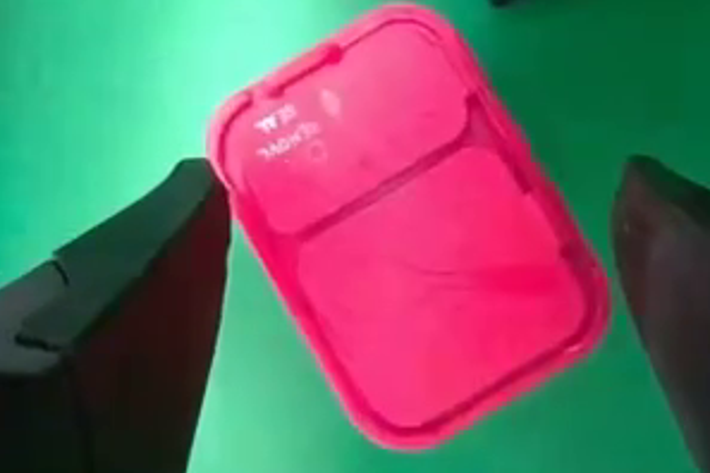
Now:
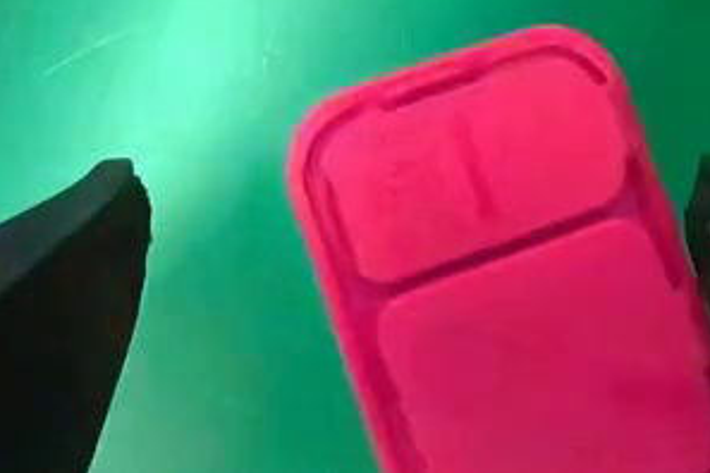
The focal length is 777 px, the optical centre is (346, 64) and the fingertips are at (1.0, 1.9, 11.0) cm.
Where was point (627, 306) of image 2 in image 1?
[490, 216]
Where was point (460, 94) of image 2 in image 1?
[329, 72]
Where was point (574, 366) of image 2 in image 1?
[451, 278]
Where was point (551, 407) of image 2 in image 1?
[438, 312]
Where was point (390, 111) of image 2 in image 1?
[278, 96]
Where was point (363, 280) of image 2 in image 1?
[277, 234]
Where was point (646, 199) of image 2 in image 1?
[492, 126]
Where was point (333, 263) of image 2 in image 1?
[253, 230]
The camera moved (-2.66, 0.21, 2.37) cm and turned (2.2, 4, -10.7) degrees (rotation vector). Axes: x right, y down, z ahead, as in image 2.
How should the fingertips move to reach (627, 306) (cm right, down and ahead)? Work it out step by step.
Same point in image 1: (490, 216)
Lens distortion: small
With the camera's turn undone = (490, 216) rotated by (-2.2, -4, 10.7) degrees = (402, 265)
Disparity in x = 402 - 627 = -225 px
Pixels from centre = 402 - 346 = 56 px
Depth = (focal length × move right - pixels from centre × move ahead) / disparity = (777 × (-2.66) - 56 × 2.37) / (-225) = (-2066.82 - 132.72) / (-225) = -2199.54 / (-225) = 9.8 cm
Right of the camera = (x - centre x) × depth / focal length = (627 - 346) × 9.8 / 777 = 3.5 cm
Down from the camera = (y - centre y) × depth / focal length = (306 - 64) × 9.8 / 777 = 3.1 cm
Offset = (right, down, depth) - fingertips = (3.5, 3.1, 9.8) - (1.0, 1.9, 11.0) = (2.5, 1.2, -1.2) cm
Between the fingers? maybe
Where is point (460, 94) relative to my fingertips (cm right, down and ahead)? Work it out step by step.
Same point in image 1: (329, 72)
Lens distortion: small
With the camera's turn undone = (329, 72) rotated by (-2.2, -4, 10.7) degrees = (271, 93)
Disparity in x = 271 - 460 = -189 px
Pixels from centre = 271 - 346 = -75 px
Depth = (focal length × move right - pixels from centre × move ahead) / disparity = (777 × (-2.66) - (-75) × 2.37) / (-189) = (-2066.82 - (-177.75)) / (-189) = -1889.07 / (-189) = 10.0 cm
Right of the camera = (x - centre x) × depth / focal length = (460 - 346) × 10.0 / 777 = 1.5 cm
Down from the camera = (y - centre y) × depth / focal length = (94 - 64) × 10.0 / 777 = 0.4 cm
Offset = (right, down, depth) - fingertips = (1.5, 0.4, 10.0) - (1.0, 1.9, 11.0) = (0.5, -1.5, -1.0) cm
Between the fingers? maybe
